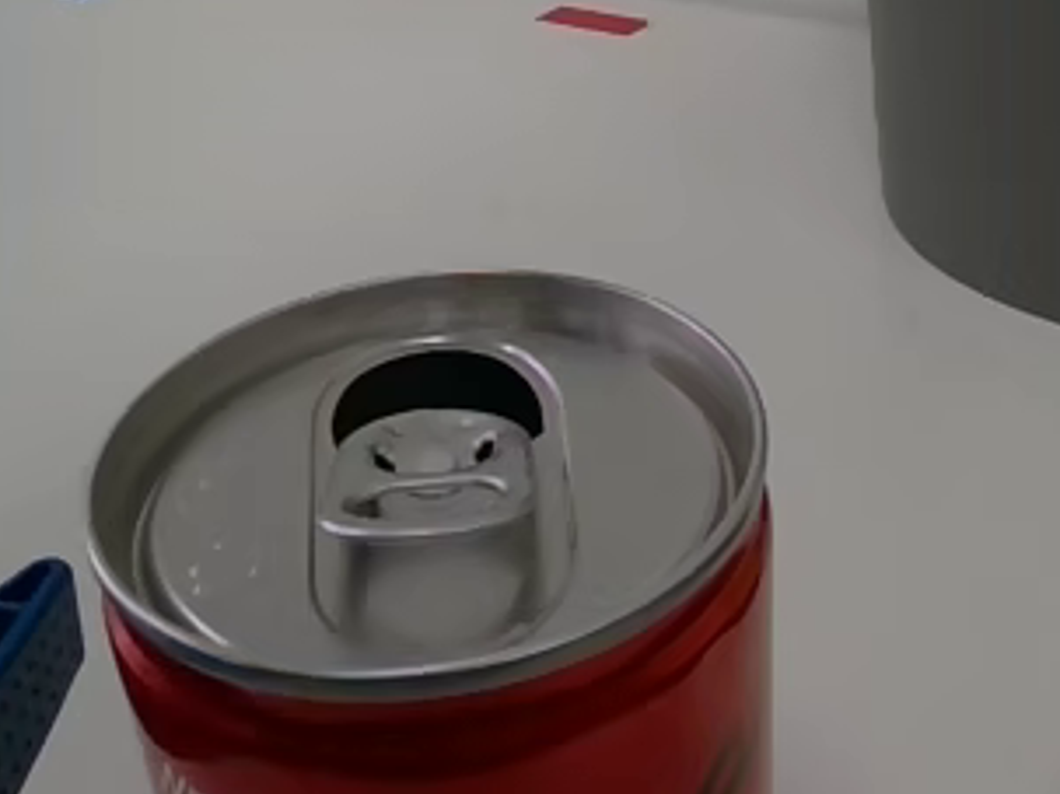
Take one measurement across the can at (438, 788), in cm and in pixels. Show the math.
Real size ≈ 4.7 cm
Endpoints: (155, 788), (767, 788)
Size in the image = 767 − 155 = 612 px
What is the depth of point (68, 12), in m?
0.59
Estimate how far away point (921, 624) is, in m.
0.23
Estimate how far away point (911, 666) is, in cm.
21.8
